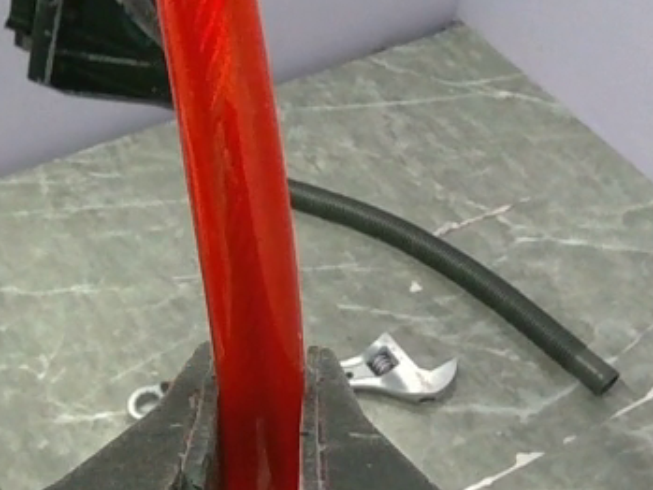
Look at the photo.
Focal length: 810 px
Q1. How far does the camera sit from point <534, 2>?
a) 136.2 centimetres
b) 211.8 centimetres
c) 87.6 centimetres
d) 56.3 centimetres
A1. c

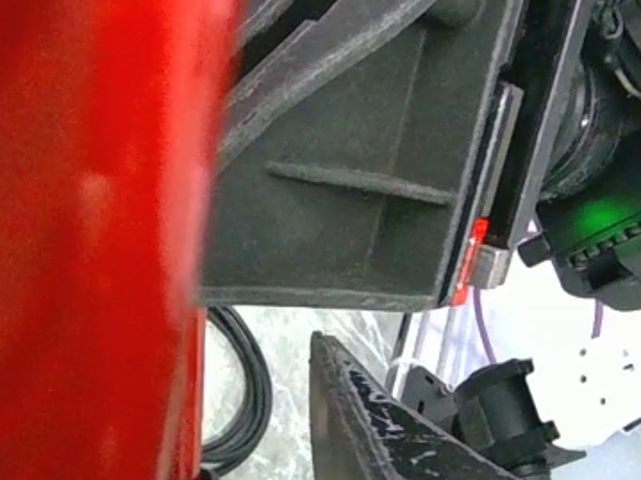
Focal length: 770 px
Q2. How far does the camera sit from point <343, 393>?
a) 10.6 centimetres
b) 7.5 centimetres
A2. a

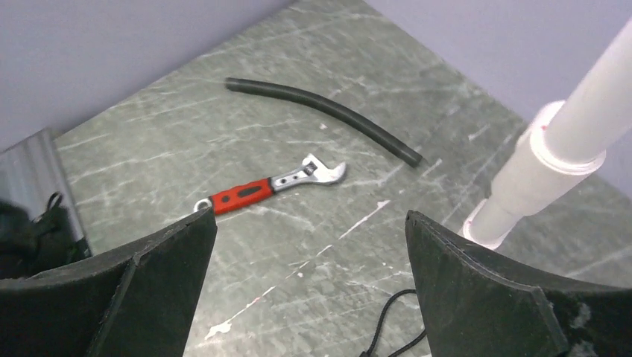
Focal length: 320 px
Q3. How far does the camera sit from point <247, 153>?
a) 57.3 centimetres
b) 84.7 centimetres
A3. a

